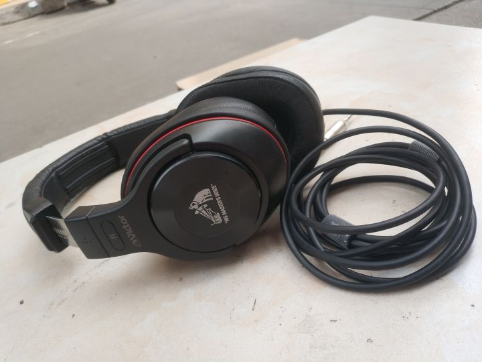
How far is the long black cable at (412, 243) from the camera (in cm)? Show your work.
Opposite edges: (280, 209), (475, 209)
Actual size across the view ~ 12.5 cm
Apparent size = 475 - 280 = 195 px
Focal length ~ 450 px
Depth = focal length * actual size / apparent size = 450 * 12.5 / 195 = 28.8 cm
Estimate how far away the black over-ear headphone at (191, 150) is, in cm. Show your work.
Opposite edges: (43, 244), (321, 106)
Actual size across the view ~ 20.0 cm
Apparent size = sqrt((321 - 43)**2 + (244 - 106)**2) = 310 px
Depth = focal length * actual size / apparent size = 450 * 20.0 / 310 = 29.0 cm
